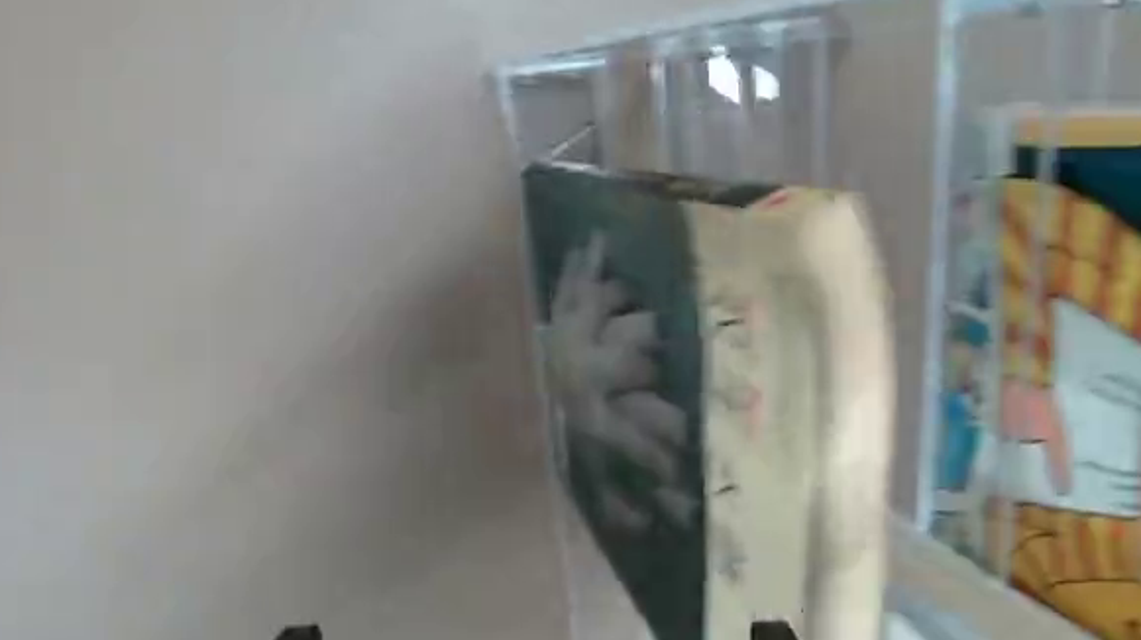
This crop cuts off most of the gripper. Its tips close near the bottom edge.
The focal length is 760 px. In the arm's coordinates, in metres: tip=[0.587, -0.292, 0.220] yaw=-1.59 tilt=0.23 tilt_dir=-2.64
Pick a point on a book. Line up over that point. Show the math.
Book: at (694, 462)
Where the gripper would land: (515, 341)
Error right in the image ≈ 0.046 m
Error up in the image ≈ 0.008 m (as if seen from straight overhead; perspective puts the point's pixel below the landing spot)
Image right, in the arm's axes = (cos(yaw), sin(yaw)) = (cos(-1.59), sin(-1.59)) = (-0.019, -1.000)
Image up, in the arm's axes = (-sin(yaw), cos(yaw)) = (1.000, -0.019)
Move = error right · image right + error up · image up = 0.046 · (-0.019, -1.000) + 0.008 · (1.000, -0.019) = (0.007, -0.046) m
Target = tip + move = (0.587, -0.292) + (0.007, -0.046) = (0.594, -0.338) m
Distance to move = √(0.007² + (-0.046)²) = 0.047 m
Already lined up (within 0.02 m)? 0.047 ≥ 0.02, so no
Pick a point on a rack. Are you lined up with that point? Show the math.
Rack: at (743, 55)
Where the gripper would land: (515, 341)
Error right in the image ≈ 0.102 m
Error up in the image ≈ 0.126 m
Image right, in the arm's axes = (cos(yaw), sin(yaw)) = (cos(-1.59), sin(-1.59)) = (-0.019, -1.000)
Image up, in the arm's axes = (-sin(yaw), cos(yaw)) = (1.000, -0.019)
Move = error right · image right + error up · image up = 0.102 · (-0.019, -1.000) + 0.126 · (1.000, -0.019) = (0.124, -0.104) m
Target = tip + move = (0.587, -0.292) + (0.124, -0.104) = (0.711, -0.396) m
Distance to move = √(0.124² + (-0.104)²) = 0.162 m
Lined up (within 0.02 m)? 0.162 ≥ 0.02, so no
